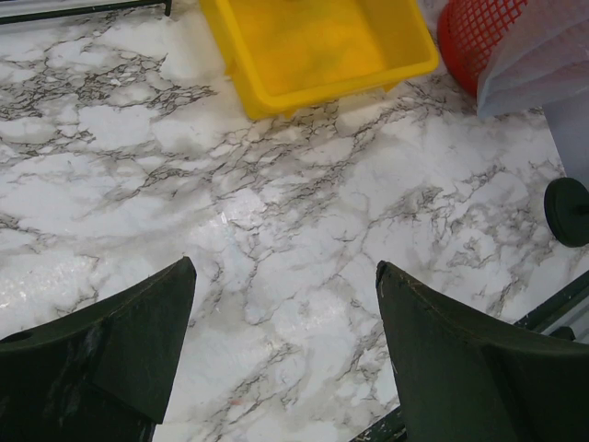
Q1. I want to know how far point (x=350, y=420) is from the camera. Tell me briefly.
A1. Its depth is about 36.5 cm.

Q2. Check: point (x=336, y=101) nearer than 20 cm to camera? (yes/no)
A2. No

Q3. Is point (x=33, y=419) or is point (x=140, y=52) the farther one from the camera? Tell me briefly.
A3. Point (x=140, y=52) is deeper.

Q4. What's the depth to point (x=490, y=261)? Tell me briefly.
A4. Around 49.2 cm.

